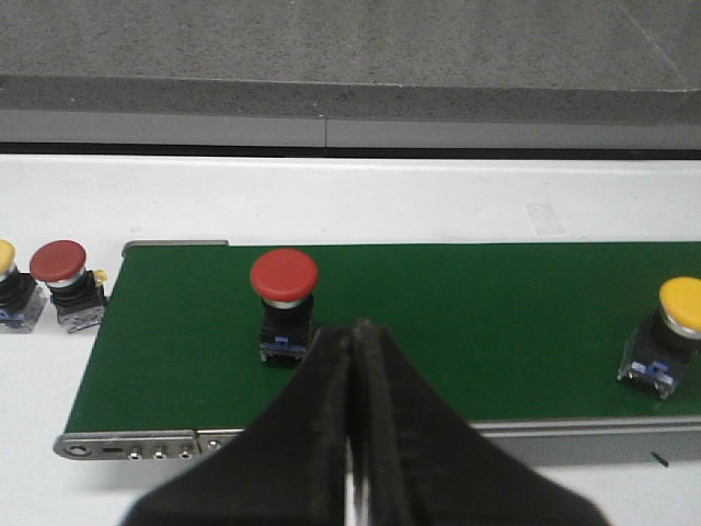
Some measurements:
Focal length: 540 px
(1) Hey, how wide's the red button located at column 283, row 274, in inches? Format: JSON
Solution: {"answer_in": 1.5}
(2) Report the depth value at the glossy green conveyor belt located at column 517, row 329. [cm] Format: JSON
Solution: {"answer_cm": 37.0}
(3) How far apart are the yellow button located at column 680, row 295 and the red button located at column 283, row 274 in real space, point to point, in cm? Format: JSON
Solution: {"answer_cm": 23.7}
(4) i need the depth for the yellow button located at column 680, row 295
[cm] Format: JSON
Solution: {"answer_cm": 32.2}
